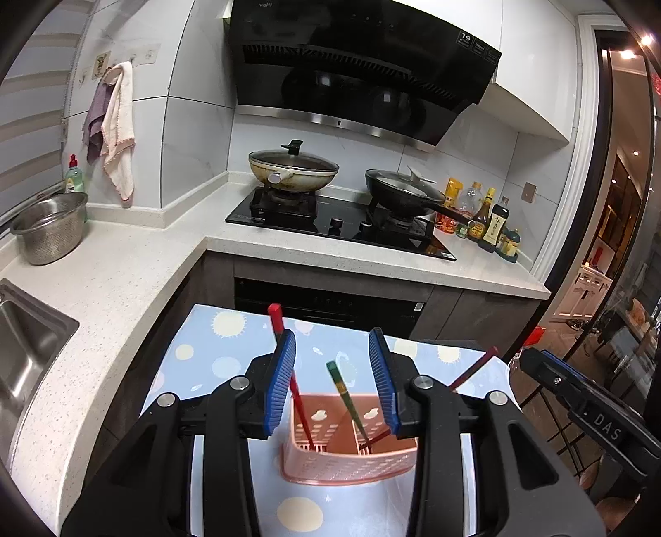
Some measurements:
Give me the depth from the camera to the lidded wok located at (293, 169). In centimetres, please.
Looks like 71.5 centimetres.
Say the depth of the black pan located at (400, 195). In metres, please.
Approximately 0.803 metres.
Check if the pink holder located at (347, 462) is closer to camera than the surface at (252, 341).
Yes
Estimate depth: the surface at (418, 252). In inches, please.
Around 30.9 inches.
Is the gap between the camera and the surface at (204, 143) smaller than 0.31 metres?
No
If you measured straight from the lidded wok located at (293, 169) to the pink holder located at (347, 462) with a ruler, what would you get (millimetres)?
It comes to 723 millimetres.
